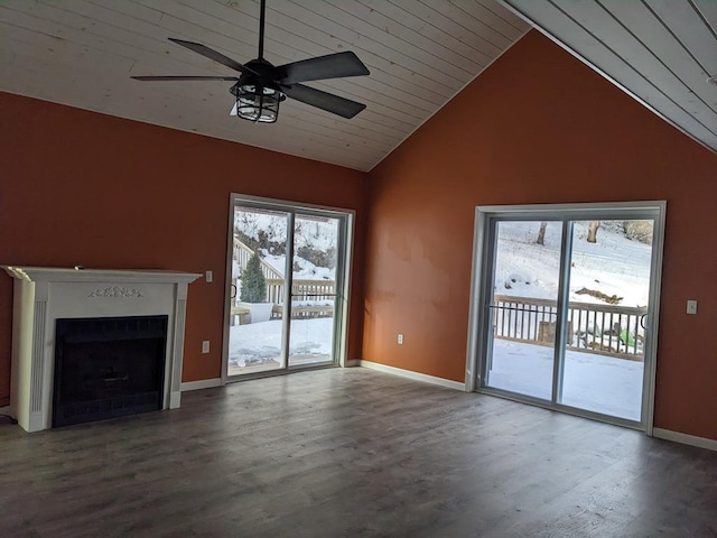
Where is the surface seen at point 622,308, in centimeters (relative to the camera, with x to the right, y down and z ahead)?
(231, 35, 468)

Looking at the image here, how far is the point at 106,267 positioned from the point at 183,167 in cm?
115

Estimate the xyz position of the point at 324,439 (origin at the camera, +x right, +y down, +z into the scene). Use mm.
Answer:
(-249, 1247, 3902)

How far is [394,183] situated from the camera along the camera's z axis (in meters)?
6.32

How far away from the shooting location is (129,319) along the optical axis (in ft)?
13.8

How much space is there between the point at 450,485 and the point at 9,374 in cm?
336

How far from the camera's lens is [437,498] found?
303cm

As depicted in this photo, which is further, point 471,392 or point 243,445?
point 471,392

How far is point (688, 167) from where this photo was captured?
4277mm

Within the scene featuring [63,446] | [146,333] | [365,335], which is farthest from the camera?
[365,335]

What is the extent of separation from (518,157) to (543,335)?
1761mm

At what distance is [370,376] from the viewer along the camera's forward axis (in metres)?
6.14

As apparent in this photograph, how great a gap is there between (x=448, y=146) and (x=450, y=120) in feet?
0.90

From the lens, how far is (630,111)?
4570 mm

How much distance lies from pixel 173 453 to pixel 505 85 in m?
4.47

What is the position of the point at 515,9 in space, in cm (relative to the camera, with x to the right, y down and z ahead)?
(55, -90, 186)

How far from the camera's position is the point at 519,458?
3.71 metres

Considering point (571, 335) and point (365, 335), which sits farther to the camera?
point (365, 335)

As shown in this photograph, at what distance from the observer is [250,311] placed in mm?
5617

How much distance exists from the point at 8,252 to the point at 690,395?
5.39 metres

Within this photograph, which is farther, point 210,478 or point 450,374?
point 450,374

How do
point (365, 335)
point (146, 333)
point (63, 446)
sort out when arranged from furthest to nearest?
point (365, 335)
point (146, 333)
point (63, 446)

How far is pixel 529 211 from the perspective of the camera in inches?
205
